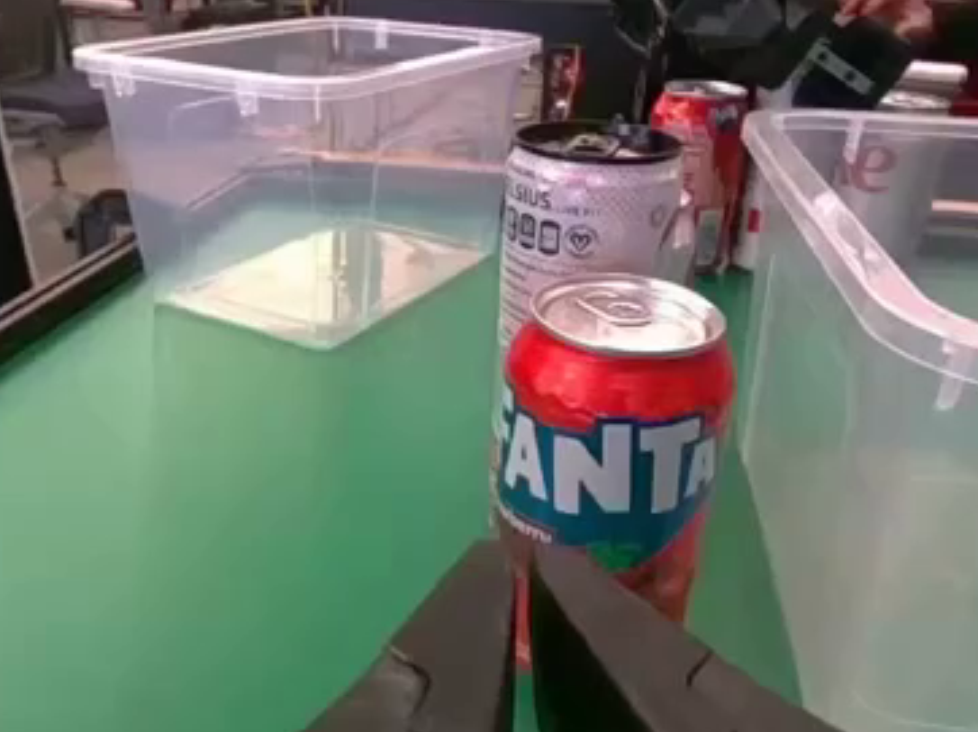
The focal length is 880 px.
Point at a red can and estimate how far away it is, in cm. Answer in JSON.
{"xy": [617, 393], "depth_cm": 22.2}
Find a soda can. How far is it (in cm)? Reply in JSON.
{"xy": [593, 171], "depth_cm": 25.8}
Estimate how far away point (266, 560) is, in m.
0.33
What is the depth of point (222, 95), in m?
0.42
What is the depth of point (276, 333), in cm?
50.4
